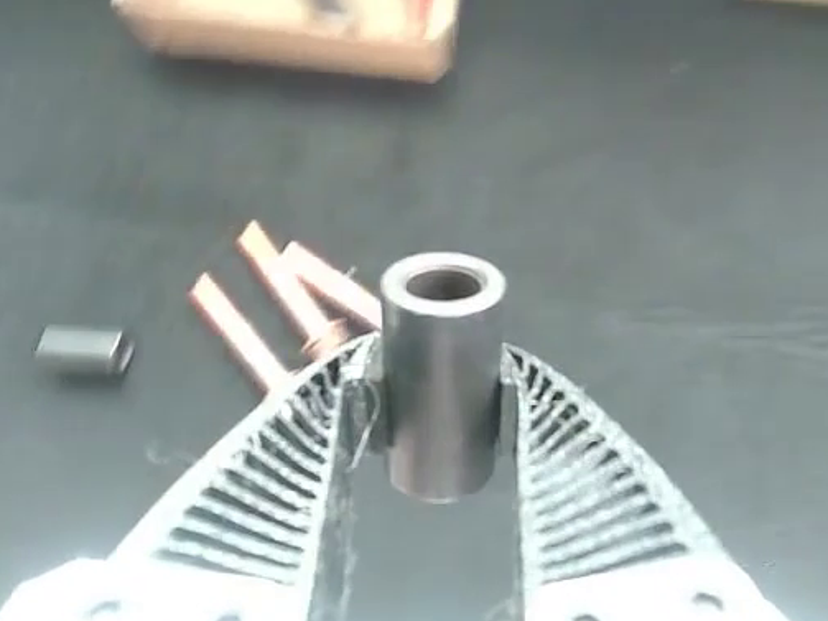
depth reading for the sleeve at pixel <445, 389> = 112 mm.
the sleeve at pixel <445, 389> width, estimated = 18 mm.
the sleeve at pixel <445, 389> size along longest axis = 41 mm.
